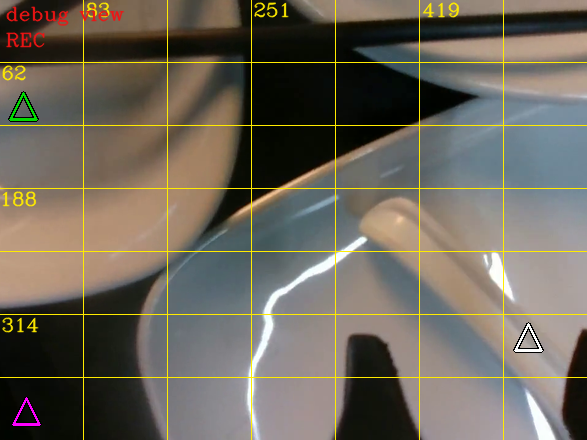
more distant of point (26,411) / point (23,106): point (26,411)
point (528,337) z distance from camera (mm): 164
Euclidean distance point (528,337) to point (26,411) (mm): 158
